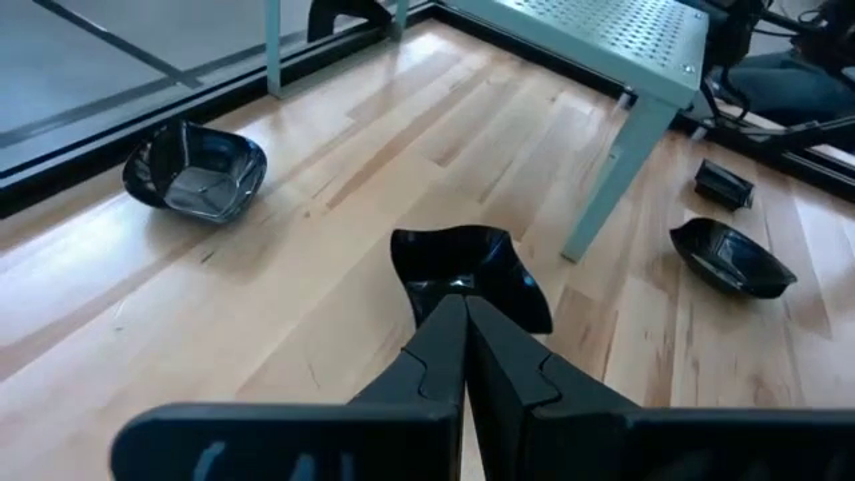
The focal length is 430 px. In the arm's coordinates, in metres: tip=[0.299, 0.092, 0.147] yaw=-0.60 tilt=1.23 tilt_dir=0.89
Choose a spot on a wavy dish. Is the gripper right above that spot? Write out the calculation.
Wavy dish: at (468, 271)
Going straight down, the gripper lands: below the picture
Gap right in the picture ~ 0.045 m
Gap up in the picture ~ 0.152 m
Picture right, in the arm's axes = (cos(yaw), sin(yaw)) = (cos(-0.60), sin(-0.60)) = (0.825, -0.565)
Picture up, in the arm's axes = (-sin(yaw), cos(yaw)) = (0.565, 0.825)
Move = gap right * picture right + gap up * picture up = 0.045 * (0.825, -0.565) + 0.152 * (0.565, 0.825) = (0.123, 0.100) m
Goal = tip + move = (0.299, 0.092) + (0.123, 0.100) = (0.422, 0.192) m
Distance to move = sqrt(0.123**2 + 0.100**2) = 0.159 m
Lined up (within 0.02 m)? 0.159 >= 0.02, so no
